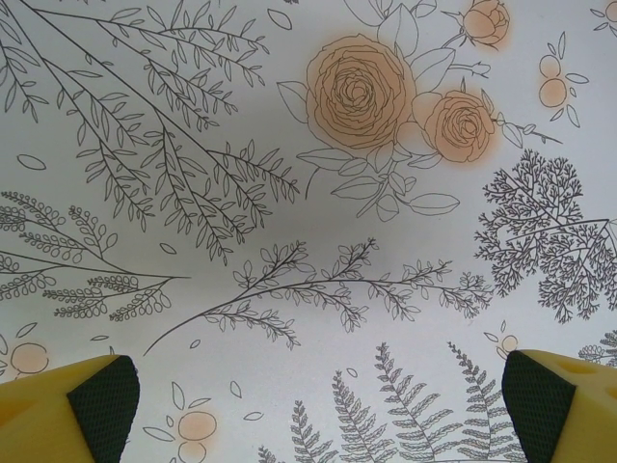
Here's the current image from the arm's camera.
How far left or right, up or down, and forward or back must the fingertips move to reach the paper @ <313, 207>? Use a full sentence.
=> Relative to the jaws and in their own frame, the paper @ <313, 207> is 1 millimetre left, 22 millimetres up and 53 millimetres forward.
How far left or right, up or down, and forward or back must the fingertips move to reach the similar rose @ <361, 95>? Use a full sentence.
=> Relative to the jaws and in their own frame, the similar rose @ <361, 95> is 15 millimetres right, 57 millimetres up and 70 millimetres forward.
